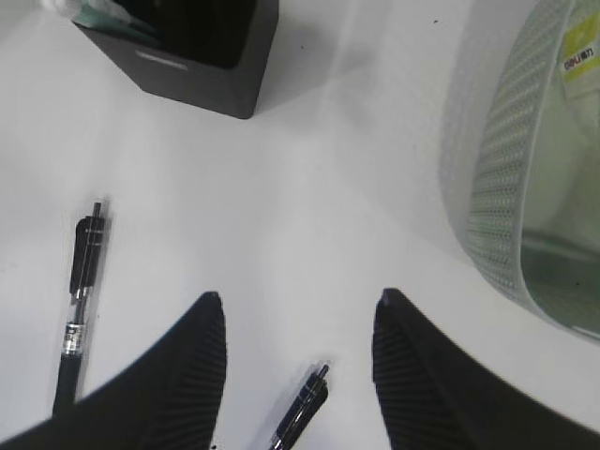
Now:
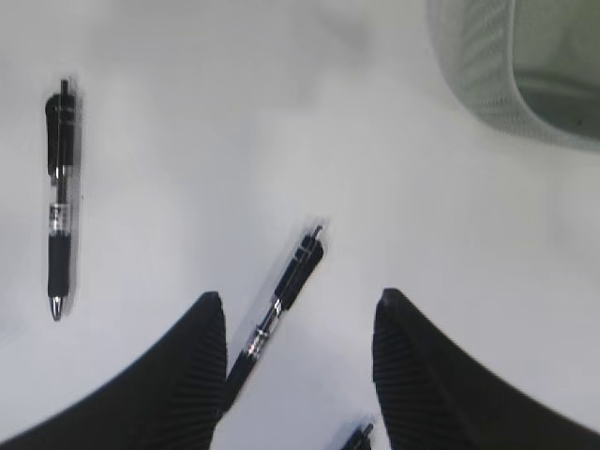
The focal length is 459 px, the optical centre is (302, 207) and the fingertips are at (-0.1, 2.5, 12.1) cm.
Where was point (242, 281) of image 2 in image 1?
[244, 416]
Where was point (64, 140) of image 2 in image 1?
[89, 261]
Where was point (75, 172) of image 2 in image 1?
[95, 292]
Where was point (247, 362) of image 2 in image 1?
out of view
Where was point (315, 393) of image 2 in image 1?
out of view
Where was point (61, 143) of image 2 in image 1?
[86, 264]
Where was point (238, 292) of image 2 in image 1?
[239, 429]
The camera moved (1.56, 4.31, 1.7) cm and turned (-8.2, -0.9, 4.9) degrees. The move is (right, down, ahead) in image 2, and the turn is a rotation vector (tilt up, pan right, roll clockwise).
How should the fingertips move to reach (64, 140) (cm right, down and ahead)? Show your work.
Same point in image 1: (89, 261)
Lens distortion: small
Without the rotation = (89, 261) rotated by (8.2, 0.9, -4.9) degrees = (102, 212)
Disparity in y = 212 - 140 = 72 px
Pixels from centre = 212 - 207 = 5 px
Depth = (focal length * move down - pixels from centre * move ahead) / disparity = (459 * 4.31 - 5 * 1.7) / 72 = (1978.29 - 8.5) / 72 = 1969.79 / 72 = 27.4 cm
Right of the camera ~ -14.0 cm
Down from the camera ~ -4.0 cm
From the fingertips = (right, down, depth) - fingertips = (-14.0, -4.0, 27.4) - (-0.1, 2.5, 12.1) = (-13.9, -6.5, 15.3) cm
Would the fingertips close on that exact spot? no
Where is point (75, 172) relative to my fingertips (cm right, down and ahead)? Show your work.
Same point in image 1: (95, 292)
Lens distortion: small
Without the rotation = (95, 292) rotated by (8.2, 0.9, -4.9) degrees = (112, 242)
Disparity in y = 242 - 172 = 70 px
Pixels from centre = 242 - 207 = 35 px
Depth = (focal length * move down - pixels from centre * move ahead) / disparity = (459 * 4.31 - 35 * 1.7) / 70 = (1978.29 - 59.5) / 70 = 1918.79 / 70 = 27.4 cm
Right of the camera ~ -13.4 cm
Down from the camera ~ -2.0 cm
From the fingertips = (right, down, depth) - fingertips = (-13.4, -2.0, 27.4) - (-0.1, 2.5, 12.1) = (-13.3, -4.5, 15.3) cm
Would the fingertips close on that exact spot? no
